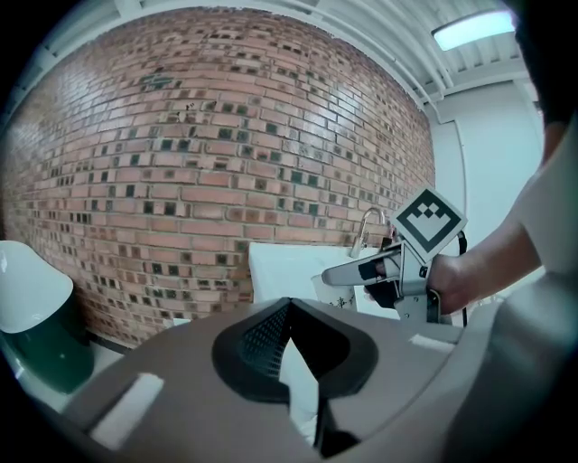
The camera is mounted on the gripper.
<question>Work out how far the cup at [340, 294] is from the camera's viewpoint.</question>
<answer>The camera is 17.6 cm from the cup at [340, 294].</answer>
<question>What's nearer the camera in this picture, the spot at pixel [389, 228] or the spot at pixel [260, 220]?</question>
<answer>The spot at pixel [260, 220] sits closer.</answer>
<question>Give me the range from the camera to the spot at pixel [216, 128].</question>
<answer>I'd estimate 41.0 cm.</answer>
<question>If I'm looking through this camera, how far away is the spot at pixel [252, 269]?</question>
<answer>Somewhere near 39.0 cm.</answer>
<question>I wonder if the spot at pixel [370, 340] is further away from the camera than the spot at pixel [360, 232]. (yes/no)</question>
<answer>No</answer>
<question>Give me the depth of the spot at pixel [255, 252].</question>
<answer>Close to 48.8 cm.</answer>
